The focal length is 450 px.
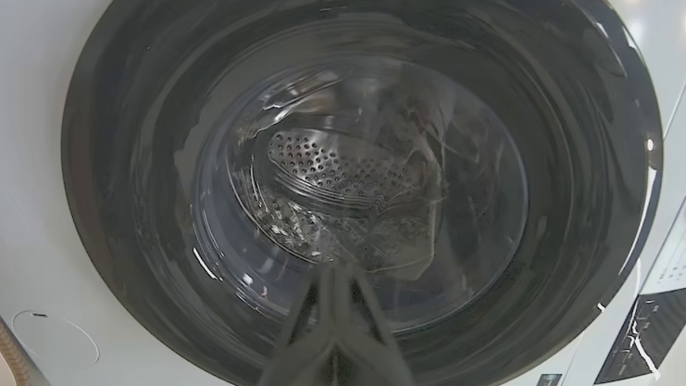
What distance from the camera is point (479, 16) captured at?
0.31m

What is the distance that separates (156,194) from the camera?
1.347ft

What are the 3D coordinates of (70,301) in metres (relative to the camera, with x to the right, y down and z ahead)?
(-0.323, 0.128, 0.518)

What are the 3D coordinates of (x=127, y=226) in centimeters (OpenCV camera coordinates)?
(-20.0, 3.1, 41.6)

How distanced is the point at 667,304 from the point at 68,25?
2.150 ft

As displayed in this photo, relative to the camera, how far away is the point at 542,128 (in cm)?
34.2

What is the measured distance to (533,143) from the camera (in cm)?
35.0

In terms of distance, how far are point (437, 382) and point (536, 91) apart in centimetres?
31.4

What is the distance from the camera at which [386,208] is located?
461 mm

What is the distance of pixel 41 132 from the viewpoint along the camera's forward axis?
41.2 cm

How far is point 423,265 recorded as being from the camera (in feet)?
1.55

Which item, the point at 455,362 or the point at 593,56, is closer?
the point at 593,56

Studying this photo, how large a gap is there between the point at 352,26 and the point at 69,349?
537mm

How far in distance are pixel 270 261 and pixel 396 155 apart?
0.608 ft

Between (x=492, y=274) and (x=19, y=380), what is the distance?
481 millimetres

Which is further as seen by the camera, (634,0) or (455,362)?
(455,362)

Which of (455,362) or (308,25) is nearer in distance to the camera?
(308,25)

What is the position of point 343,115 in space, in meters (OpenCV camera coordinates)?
(0.000, -0.068, 0.410)

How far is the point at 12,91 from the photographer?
0.40 m

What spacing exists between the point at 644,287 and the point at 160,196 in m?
0.50

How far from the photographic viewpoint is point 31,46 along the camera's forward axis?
37.7 cm
